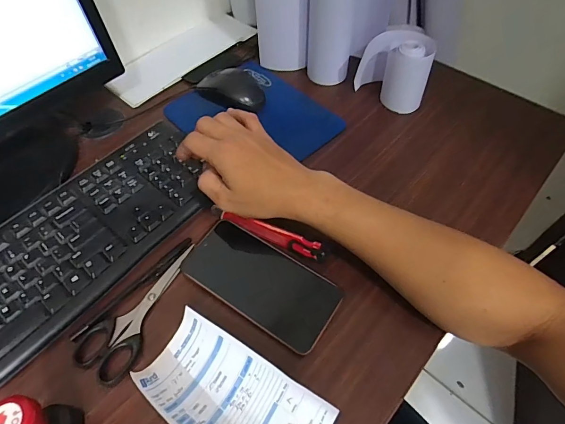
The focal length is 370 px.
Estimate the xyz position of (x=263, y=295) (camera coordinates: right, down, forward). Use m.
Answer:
(-0.043, 0.185, 0.823)

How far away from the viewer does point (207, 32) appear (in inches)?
25.41

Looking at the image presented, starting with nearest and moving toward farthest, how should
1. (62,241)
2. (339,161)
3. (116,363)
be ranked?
(116,363) < (62,241) < (339,161)

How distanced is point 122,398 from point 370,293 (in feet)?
0.83

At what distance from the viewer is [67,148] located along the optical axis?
508 millimetres

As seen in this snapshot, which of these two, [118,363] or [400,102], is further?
[400,102]

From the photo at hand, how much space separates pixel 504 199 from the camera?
17.06 inches

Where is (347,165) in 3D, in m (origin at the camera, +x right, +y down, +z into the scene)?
(0.086, -0.062, 0.490)

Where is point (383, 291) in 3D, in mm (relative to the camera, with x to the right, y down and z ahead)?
(104, 81, 379)

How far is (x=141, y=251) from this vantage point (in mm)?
399

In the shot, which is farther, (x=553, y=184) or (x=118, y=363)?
(x=553, y=184)

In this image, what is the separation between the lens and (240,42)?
639 millimetres

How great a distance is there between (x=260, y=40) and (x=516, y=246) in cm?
96.2

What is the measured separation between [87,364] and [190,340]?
98 mm

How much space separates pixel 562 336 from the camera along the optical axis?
28.8cm

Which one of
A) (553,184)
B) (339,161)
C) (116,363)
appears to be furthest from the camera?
(553,184)

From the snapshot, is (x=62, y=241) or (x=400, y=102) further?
(x=400, y=102)

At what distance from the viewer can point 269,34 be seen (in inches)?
21.94

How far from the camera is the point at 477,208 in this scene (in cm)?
43.1

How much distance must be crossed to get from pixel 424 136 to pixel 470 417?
2.795ft

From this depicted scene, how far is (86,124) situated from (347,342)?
0.46 metres

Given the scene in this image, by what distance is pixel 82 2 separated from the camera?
40.2 cm

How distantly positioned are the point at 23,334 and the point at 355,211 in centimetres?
33.4
